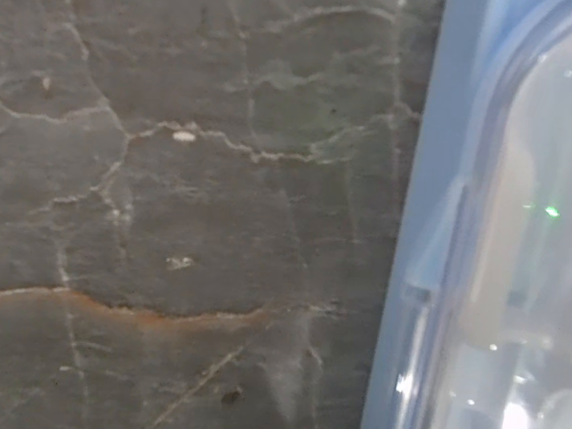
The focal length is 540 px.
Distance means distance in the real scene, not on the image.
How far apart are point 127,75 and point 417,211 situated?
48mm

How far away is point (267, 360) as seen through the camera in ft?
0.300

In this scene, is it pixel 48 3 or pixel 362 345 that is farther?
pixel 362 345

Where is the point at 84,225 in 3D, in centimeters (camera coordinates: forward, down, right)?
(7.9, 0.2, -3.1)

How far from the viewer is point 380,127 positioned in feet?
0.277

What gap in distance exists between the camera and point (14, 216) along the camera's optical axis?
0.252 feet

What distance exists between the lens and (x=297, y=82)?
8.0 cm

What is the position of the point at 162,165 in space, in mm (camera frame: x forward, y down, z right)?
(79, -7, -19)

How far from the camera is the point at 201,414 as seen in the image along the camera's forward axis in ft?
0.301

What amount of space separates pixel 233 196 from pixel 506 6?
0.044 metres

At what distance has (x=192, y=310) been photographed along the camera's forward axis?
0.284ft

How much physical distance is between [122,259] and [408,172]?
4.7 cm

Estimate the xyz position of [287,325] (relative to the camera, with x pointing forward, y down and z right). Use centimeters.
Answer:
(9.0, 1.7, 0.0)

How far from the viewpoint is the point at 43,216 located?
78 mm

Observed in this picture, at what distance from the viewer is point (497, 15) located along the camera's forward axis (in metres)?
0.076

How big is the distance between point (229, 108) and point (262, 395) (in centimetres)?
4.6

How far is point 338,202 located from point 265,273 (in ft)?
0.052

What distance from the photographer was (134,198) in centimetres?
8.0
